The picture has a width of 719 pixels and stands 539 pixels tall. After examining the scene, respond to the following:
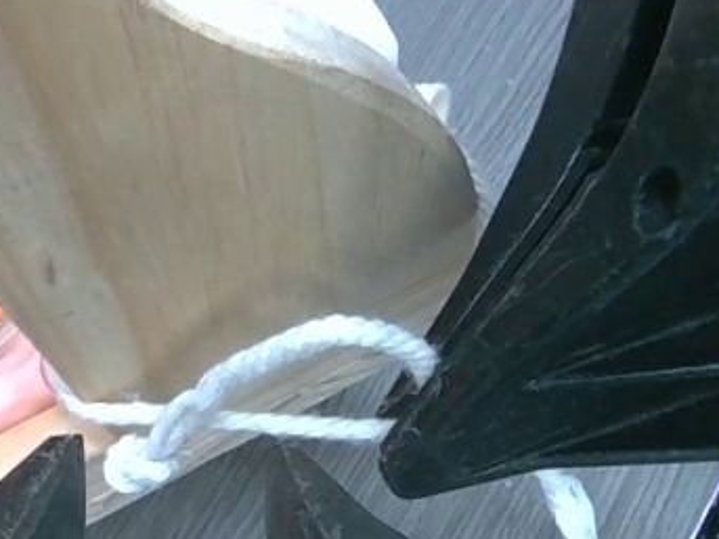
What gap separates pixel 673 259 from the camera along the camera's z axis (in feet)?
0.474

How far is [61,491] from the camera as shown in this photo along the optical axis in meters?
0.119

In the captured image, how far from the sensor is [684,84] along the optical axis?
0.408ft

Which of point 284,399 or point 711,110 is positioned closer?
point 711,110

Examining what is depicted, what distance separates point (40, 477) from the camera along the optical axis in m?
0.116

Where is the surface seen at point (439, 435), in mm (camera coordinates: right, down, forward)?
(14, 30, 168)

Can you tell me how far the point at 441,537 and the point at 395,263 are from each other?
0.144 m

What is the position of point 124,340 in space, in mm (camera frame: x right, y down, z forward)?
(-44, 13, 164)

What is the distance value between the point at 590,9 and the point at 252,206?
0.190ft

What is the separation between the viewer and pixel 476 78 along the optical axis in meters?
0.393

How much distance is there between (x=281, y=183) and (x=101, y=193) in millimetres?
33

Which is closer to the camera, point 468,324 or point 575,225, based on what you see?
point 575,225

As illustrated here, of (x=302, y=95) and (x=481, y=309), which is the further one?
(x=481, y=309)

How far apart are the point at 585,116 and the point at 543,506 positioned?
19.7 centimetres

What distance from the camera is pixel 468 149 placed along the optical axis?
0.378 m

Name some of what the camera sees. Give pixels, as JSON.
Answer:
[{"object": "white cord", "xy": [149, 458]}]

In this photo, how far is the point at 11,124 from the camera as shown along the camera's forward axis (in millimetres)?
108

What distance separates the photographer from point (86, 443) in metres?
0.193
